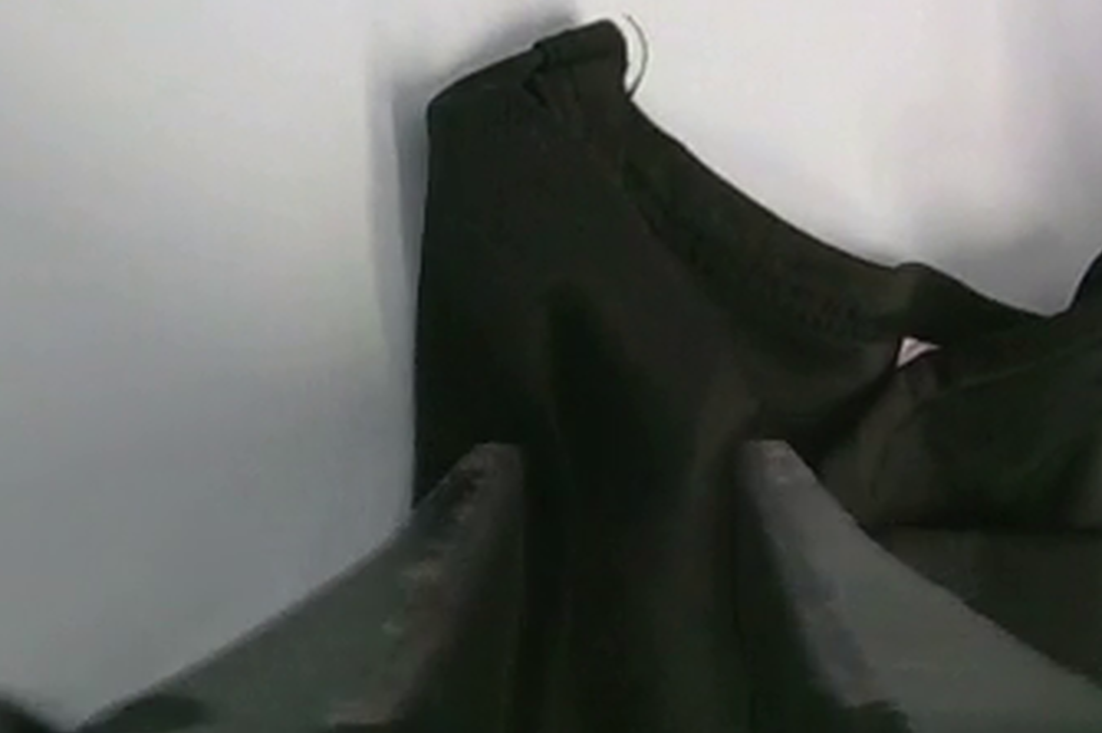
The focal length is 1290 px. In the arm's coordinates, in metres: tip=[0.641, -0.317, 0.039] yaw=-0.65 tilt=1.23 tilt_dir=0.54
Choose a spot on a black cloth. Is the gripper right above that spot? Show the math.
Black cloth: at (623, 320)
Spot straight below the gripper: (548, 468)
Offset right in the image ≈ 0.009 m
Offset up in the image ≈ 0.019 m
Image right, in the arm's axes = (cos(yaw), sin(yaw)) = (cos(-0.65), sin(-0.65)) = (0.796, -0.605)
Image up, in the arm's axes = (-sin(yaw), cos(yaw)) = (0.605, 0.796)
Move = offset right × image right + offset up × image up = 0.009 × (0.796, -0.605) + 0.019 × (0.605, 0.796) = (0.019, 0.010) m
New position = tip + move = (0.641, -0.317) + (0.019, 0.010) = (0.660, -0.307) m
Distance to move = √(0.019² + 0.010²) = 0.021 m
Lined up (within 0.02 m)? 0.021 ≥ 0.02, so no
